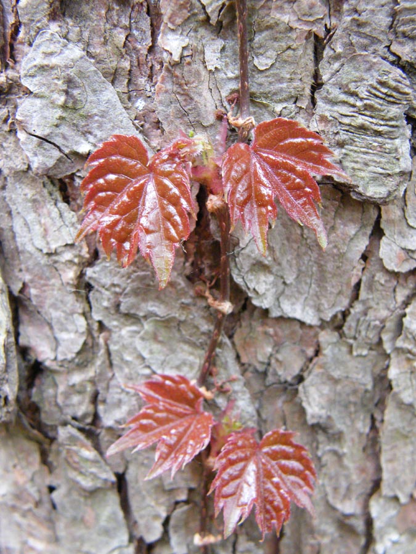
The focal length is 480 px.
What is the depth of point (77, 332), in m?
0.177
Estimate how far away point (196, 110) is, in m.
0.155
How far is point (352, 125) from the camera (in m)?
0.150
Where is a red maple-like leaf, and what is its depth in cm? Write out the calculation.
Location: (138, 201)
Opposite edges: (118, 135), (163, 286)
Apparent span = sqrt((163 - 118)^2 + (286 - 135)^2) = 158 px
Physical span: about 4.5 cm
Depth = focal length * physical span / apparent span = 480 * 4.5 / 158 = 13.7 cm
